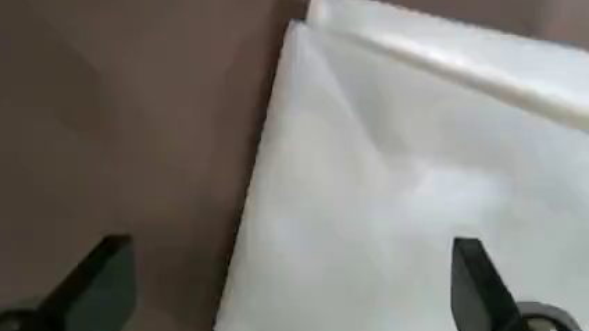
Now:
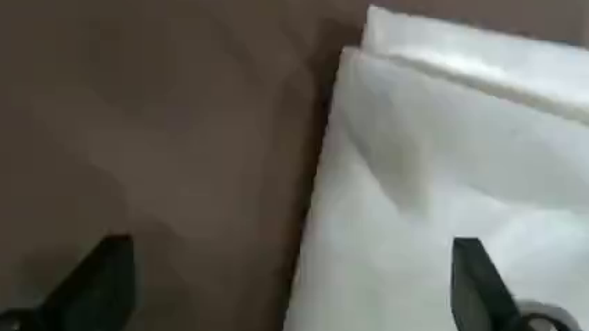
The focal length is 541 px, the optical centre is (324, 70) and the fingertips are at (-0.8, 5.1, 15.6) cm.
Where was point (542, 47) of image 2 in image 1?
[474, 32]
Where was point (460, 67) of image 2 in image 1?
[397, 44]
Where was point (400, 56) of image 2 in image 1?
[342, 32]
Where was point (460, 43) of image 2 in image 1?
[399, 24]
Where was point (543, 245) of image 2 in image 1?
[454, 201]
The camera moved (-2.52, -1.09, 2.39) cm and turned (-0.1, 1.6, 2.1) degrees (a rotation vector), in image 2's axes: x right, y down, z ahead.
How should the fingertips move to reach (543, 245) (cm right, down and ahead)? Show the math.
Match in image 1: (454, 201)
Lens distortion: small
Without the rotation = (454, 201) rotated by (0.1, -1.6, -2.1) degrees = (443, 195)
Shift in x = 443 - 543 = -100 px
Pixels from centre = 443 - 324 = 119 px
Depth = (focal length * move right - pixels from centre * move ahead) / shift = (541 * (-2.52) - 119 * 2.39) / (-100) = (-1363.32 - 284.41) / (-100) = -1647.73 / (-100) = 16.5 cm
Right of the camera = (x - centre x) * depth / focal length = (543 - 324) * 16.5 / 541 = 6.7 cm
Down from the camera = (y - centre y) * depth / focal length = (245 - 70) * 16.5 / 541 = 5.3 cm
From the fingertips = (right, down, depth) - fingertips = (6.7, 5.3, 16.5) - (-0.8, 5.1, 15.6) = (7.5, 0.2, 0.9) cm
Between the fingers? no
